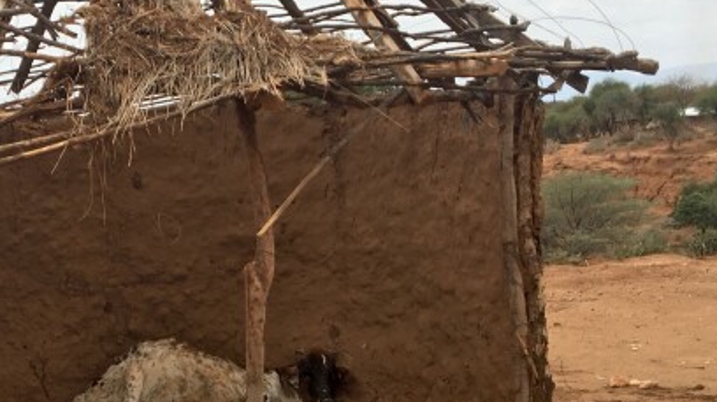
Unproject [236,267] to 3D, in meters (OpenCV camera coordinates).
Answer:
(-0.70, 0.38, 5.67)

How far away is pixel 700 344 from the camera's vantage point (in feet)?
28.7

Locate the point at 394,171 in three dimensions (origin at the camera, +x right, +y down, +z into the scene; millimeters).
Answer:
(183, -157, 5528)

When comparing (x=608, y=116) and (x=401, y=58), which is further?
(x=608, y=116)

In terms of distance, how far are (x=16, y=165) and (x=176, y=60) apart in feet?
6.81

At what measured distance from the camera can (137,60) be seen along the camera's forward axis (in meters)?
3.52

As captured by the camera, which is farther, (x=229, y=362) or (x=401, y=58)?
(x=229, y=362)

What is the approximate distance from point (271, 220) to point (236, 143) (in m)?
2.11

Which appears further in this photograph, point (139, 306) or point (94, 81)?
point (139, 306)

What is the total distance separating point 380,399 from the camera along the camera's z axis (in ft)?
18.0

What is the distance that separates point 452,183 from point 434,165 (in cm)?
15

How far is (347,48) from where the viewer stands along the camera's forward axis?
12.4 ft

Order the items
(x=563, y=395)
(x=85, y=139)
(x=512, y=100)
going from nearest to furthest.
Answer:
(x=85, y=139) → (x=512, y=100) → (x=563, y=395)

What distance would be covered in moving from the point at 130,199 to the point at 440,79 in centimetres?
187

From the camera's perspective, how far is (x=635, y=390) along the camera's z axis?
722 cm

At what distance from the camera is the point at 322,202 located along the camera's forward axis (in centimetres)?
565

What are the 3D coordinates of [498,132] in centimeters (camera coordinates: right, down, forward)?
(67, -33, 510)

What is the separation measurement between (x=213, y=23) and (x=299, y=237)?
7.25 feet

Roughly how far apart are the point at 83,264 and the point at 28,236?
1.19 feet

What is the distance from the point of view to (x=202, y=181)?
221 inches

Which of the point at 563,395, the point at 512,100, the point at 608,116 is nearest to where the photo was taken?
the point at 512,100

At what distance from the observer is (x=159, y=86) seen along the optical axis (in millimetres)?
3503

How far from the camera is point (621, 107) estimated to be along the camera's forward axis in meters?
30.3
